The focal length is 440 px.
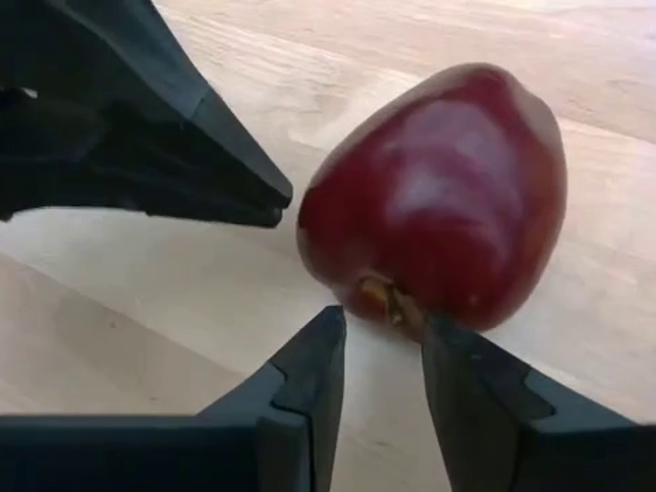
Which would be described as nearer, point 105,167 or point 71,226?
point 105,167

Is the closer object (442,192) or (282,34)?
(442,192)

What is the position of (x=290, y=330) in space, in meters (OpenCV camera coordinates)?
(-0.014, 0.031, 0.166)

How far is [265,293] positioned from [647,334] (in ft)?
0.44

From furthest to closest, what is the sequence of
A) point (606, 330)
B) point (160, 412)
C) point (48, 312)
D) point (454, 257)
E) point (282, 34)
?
point (282, 34)
point (48, 312)
point (160, 412)
point (606, 330)
point (454, 257)

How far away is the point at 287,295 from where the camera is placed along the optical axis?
17.1cm

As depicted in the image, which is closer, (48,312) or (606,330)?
(606,330)

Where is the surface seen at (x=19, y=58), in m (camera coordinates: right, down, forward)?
(-0.059, -0.036, 0.088)

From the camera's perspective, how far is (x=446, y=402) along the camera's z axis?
0.09 m

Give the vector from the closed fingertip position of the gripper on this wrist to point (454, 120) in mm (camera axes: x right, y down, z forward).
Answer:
(16, -50, 1)

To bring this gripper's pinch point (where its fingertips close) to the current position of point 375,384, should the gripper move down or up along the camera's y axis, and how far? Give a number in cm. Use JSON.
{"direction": "down", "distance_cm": 3.0}

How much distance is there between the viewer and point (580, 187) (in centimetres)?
16.3

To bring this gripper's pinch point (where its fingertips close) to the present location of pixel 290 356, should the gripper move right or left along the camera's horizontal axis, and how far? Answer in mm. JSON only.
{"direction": "left", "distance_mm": 22}

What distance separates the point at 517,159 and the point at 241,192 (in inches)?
2.84

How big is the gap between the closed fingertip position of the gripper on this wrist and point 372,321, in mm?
16

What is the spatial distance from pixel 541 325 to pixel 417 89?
9.0 centimetres

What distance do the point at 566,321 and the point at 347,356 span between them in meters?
0.08

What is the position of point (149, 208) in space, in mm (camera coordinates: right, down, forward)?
(-47, -10, 120)

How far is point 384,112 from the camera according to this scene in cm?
12.3

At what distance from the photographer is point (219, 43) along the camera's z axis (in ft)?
0.72

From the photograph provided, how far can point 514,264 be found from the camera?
0.10m

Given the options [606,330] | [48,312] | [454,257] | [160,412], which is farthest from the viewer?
[48,312]

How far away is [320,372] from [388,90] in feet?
0.50

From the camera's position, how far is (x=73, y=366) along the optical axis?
17.9 cm

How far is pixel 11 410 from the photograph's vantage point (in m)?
0.18

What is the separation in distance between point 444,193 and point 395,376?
76 mm

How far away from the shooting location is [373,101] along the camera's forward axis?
7.57 inches
